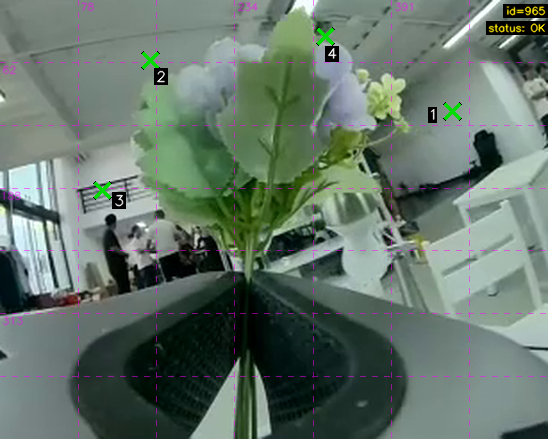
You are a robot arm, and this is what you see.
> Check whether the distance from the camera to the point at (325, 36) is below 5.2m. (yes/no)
Yes.
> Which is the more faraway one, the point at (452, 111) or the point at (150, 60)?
The point at (452, 111).
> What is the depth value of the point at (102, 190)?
About 5.77m.
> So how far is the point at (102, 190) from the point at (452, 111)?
About 7.96m.
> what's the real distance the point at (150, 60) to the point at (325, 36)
About 2.05m.
